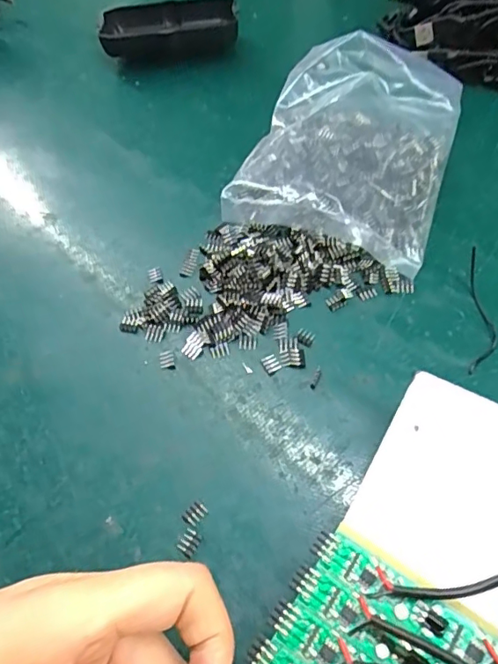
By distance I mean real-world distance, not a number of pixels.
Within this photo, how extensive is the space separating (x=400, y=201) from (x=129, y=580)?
249 millimetres

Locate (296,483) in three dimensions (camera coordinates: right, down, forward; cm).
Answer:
(2.2, 6.9, 23.0)

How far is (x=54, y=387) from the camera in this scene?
266mm

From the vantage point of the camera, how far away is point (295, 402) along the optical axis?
25.1 cm

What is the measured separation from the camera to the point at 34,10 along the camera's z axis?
478mm

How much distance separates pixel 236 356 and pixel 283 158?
0.446 ft

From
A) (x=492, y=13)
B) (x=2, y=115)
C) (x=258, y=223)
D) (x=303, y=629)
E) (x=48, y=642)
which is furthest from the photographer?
(x=2, y=115)

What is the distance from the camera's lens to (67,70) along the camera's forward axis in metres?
0.429

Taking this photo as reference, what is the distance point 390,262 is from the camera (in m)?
0.289

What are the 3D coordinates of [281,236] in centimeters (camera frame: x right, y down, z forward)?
(1.9, -5.7, 30.3)

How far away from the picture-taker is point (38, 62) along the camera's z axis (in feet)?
1.424

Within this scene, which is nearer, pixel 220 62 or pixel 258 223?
pixel 258 223

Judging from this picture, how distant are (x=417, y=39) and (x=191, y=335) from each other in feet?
0.936

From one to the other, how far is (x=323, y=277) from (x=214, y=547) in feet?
0.499

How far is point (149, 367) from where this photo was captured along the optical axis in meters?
0.268

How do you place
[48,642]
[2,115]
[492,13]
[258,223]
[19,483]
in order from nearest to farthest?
[48,642], [19,483], [258,223], [492,13], [2,115]

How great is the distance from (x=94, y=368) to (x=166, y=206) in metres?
0.120

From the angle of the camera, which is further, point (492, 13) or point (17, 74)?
point (17, 74)

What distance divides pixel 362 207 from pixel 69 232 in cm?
18.5

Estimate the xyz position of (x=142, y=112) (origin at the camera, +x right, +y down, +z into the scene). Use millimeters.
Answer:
(-81, -167, 386)

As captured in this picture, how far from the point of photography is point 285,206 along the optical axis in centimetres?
30.3

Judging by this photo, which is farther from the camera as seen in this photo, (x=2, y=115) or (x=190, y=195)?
(x=2, y=115)

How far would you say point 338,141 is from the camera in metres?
0.326
